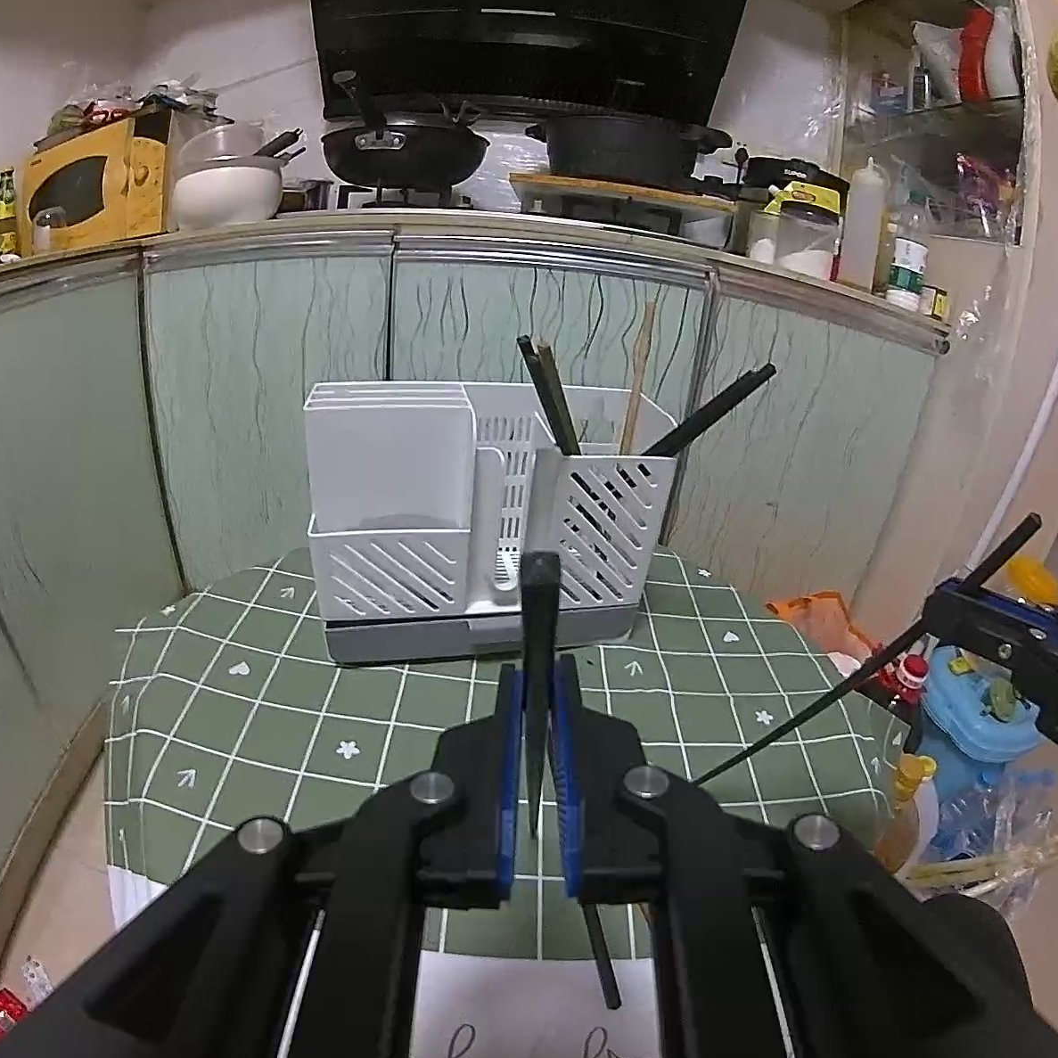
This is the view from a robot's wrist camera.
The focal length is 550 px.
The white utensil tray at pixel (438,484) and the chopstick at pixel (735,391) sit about 19 centimeters from each other.
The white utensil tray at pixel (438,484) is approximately 16 centimeters in width.
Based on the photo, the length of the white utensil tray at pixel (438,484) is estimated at 24 centimeters.
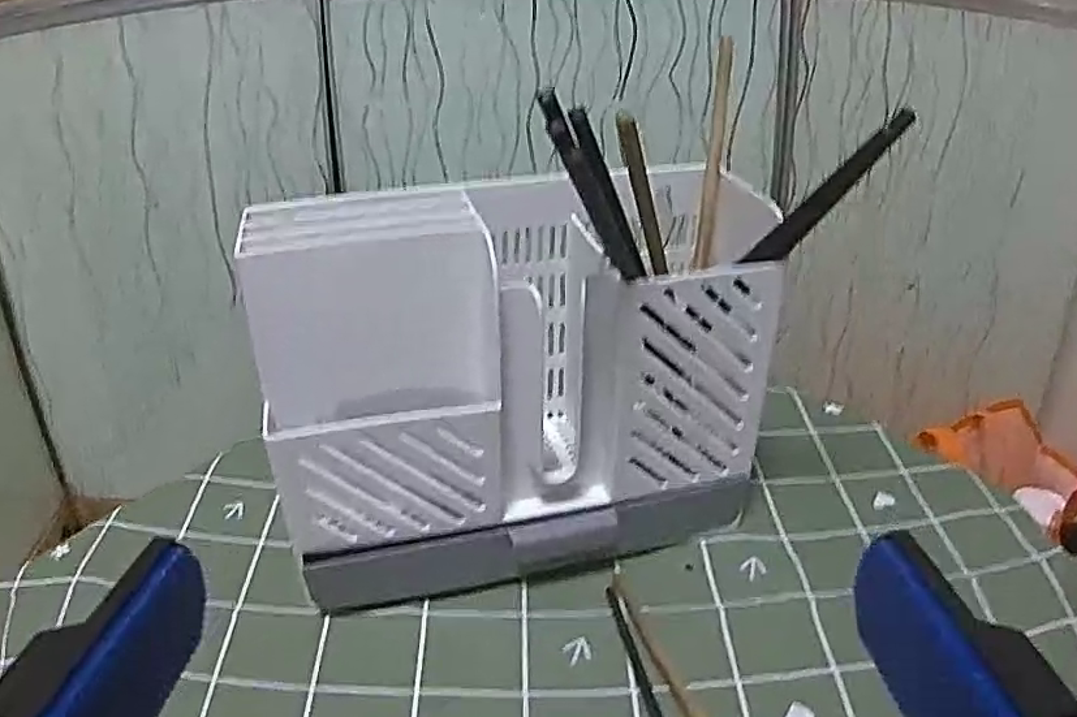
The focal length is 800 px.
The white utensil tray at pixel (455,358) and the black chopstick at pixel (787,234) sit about 15 centimeters from each other.
